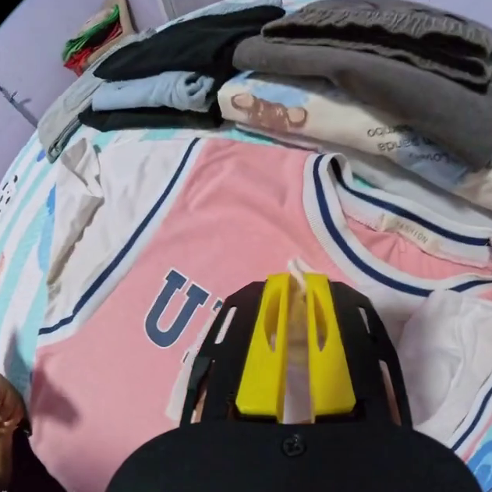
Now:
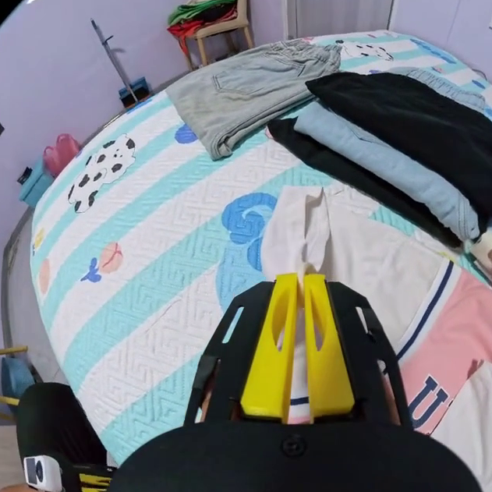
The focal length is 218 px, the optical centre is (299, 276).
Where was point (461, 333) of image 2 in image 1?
[214, 206]
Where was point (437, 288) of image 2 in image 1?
[176, 171]
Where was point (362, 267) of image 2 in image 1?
[114, 187]
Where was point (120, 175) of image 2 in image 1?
[8, 204]
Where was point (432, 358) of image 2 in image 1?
[172, 248]
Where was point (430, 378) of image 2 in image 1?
[172, 274]
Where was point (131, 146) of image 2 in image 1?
[15, 180]
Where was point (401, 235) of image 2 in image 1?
[154, 144]
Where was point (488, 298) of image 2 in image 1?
[260, 154]
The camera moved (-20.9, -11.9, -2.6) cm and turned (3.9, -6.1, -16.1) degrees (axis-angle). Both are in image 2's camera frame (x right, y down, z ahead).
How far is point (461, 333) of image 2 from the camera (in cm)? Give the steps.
Match in image 1: (214, 206)
Lens distortion: too large to triangulate
Depth ≈ 19.4 cm
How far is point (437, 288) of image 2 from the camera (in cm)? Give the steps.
Match in image 1: (176, 171)
Lens distortion: too large to triangulate
Depth ≈ 20.5 cm
